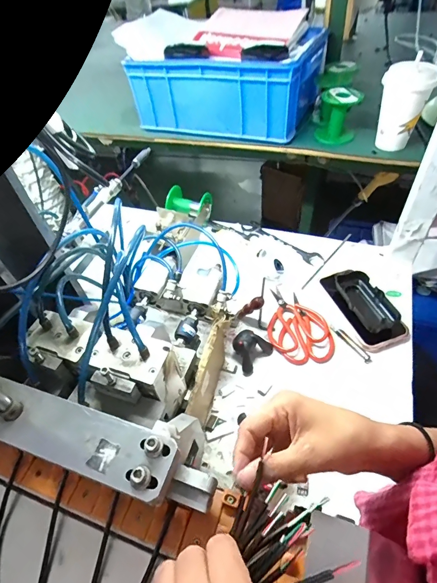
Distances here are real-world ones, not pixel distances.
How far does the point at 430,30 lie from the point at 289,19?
0.423m

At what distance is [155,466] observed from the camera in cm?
22.4

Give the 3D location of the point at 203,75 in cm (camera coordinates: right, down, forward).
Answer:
(-2.6, -37.0, 58.4)

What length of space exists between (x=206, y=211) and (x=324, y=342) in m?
0.339

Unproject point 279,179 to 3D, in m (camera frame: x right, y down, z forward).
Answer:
(0.260, -0.476, 1.446)

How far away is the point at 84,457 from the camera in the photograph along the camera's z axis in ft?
0.756

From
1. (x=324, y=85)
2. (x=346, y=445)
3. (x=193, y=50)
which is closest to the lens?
(x=346, y=445)

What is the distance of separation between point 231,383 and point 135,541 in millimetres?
235

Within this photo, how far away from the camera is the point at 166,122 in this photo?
0.675 meters

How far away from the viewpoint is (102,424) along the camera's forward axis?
0.244 m

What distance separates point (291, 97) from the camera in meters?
0.562

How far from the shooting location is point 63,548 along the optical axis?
27.1 cm

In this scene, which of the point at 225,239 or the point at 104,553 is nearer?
the point at 104,553

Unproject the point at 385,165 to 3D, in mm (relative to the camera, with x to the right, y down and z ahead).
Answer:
(291, -221, 594)

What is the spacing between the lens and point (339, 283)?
0.557 m

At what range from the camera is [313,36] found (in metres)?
0.626

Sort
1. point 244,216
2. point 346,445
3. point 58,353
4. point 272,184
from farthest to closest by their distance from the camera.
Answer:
point 244,216, point 272,184, point 58,353, point 346,445

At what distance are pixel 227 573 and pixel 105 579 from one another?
0.136m

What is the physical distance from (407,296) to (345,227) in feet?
2.406

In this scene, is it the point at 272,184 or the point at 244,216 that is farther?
the point at 244,216

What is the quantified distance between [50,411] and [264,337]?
0.338m

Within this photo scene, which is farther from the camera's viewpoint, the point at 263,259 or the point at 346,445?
the point at 263,259

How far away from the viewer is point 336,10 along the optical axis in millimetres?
664
